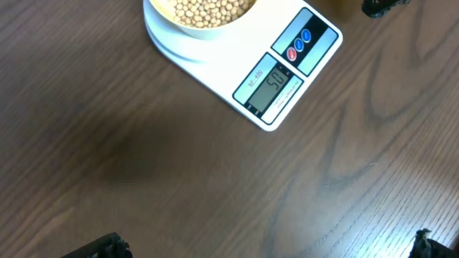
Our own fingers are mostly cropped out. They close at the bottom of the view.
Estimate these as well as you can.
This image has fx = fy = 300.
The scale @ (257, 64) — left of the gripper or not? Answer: Yes
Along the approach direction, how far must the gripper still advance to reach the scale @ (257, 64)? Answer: 0.280 m
